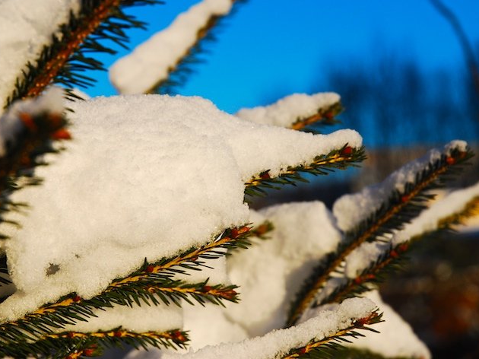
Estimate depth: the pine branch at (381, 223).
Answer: 36.9cm
